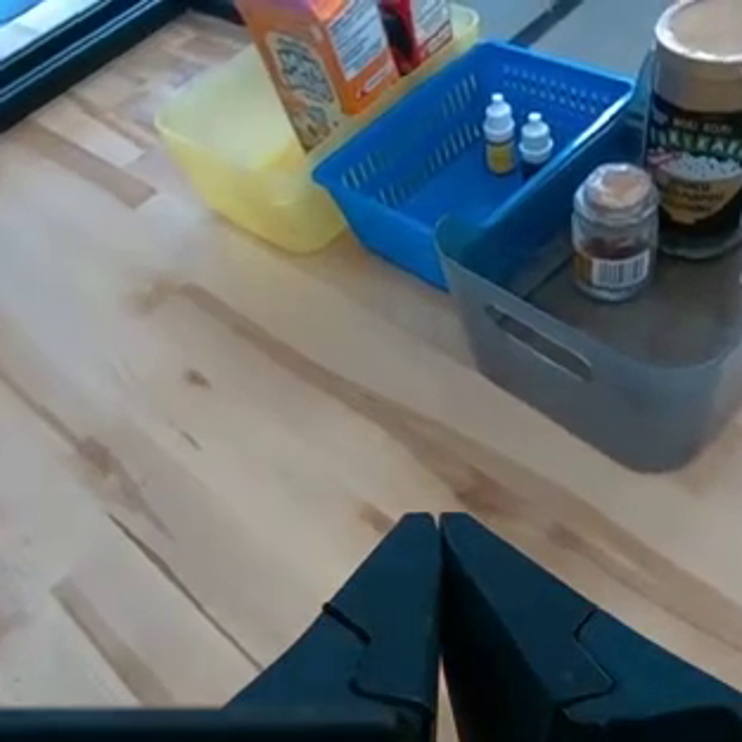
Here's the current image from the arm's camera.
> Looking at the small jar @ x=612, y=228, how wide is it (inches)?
I'd estimate 1.5 in.
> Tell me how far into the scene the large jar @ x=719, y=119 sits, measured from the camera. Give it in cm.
It's 33.5 cm away.
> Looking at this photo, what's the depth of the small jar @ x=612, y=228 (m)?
The depth is 0.361 m.
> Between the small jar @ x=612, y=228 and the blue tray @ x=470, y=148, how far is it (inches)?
Looks like 6.5 in.
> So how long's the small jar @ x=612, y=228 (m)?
Probably 0.066 m.
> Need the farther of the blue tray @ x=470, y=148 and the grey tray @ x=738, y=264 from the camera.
That would be the blue tray.
